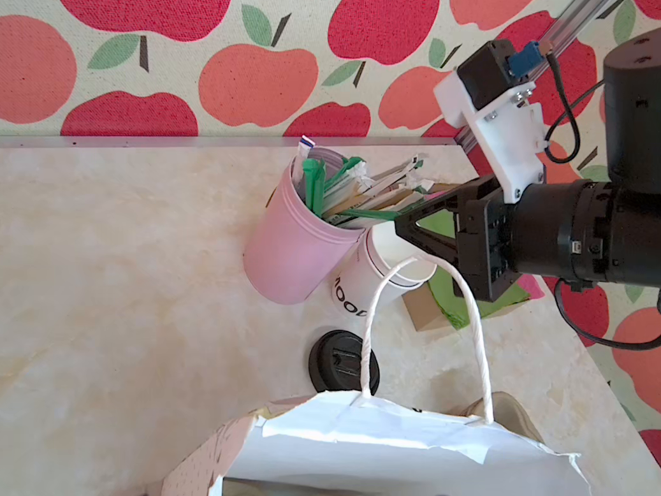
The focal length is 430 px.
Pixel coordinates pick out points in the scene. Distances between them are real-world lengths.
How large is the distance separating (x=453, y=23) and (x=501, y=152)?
51.2 cm

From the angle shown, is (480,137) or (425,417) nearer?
(425,417)

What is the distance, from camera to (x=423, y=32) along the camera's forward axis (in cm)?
70.8

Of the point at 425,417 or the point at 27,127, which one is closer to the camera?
the point at 425,417

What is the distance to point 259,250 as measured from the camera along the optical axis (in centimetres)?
50.3

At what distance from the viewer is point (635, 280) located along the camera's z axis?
0.844 feet

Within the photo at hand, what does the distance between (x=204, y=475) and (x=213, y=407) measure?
0.842 ft

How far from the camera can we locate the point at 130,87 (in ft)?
1.755

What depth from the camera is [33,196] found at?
457 millimetres

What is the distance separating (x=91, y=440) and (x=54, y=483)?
4.1 cm

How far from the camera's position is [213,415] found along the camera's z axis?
1.412ft

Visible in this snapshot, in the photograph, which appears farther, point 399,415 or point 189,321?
point 189,321

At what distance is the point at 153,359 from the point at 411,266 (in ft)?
0.973

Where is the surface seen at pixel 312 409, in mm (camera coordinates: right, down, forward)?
(-10, 74, 205)

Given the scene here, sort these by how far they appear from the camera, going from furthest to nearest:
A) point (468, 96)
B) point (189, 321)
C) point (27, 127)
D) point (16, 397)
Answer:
1. point (27, 127)
2. point (189, 321)
3. point (16, 397)
4. point (468, 96)

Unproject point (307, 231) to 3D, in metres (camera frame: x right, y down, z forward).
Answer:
(-0.026, -0.014, 0.437)

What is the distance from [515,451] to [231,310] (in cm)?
33.1

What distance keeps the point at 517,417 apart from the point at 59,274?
55.1cm

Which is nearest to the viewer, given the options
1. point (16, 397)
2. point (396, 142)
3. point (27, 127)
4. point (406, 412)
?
point (406, 412)

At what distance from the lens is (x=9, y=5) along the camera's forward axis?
0.405 metres

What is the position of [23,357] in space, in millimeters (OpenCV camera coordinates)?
(-291, 97, 374)

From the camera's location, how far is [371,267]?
493mm

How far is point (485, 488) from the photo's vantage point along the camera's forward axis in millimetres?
313
